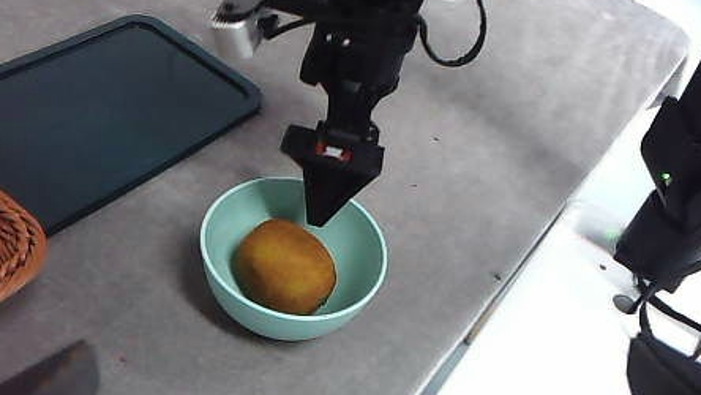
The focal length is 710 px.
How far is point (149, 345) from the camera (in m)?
0.444
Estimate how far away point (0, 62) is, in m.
0.595
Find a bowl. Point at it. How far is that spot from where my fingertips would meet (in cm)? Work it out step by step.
Where the fingertips would meet: pixel (371, 356), depth ≈ 12.3 cm
Bowl: pixel (362, 263), depth ≈ 48.6 cm
Forward = object depth - fingertip depth = 48.6 - 12.3 = 36.3 cm
Right of the fingertips ≈ -0.3 cm
Down from the fingertips ≈ 2.4 cm
Straight-line distance = √(forward² + right² + down²) = √(36.3² + (-0.3)² + 2.4²) = 36.4 cm
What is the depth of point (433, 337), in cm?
50.3
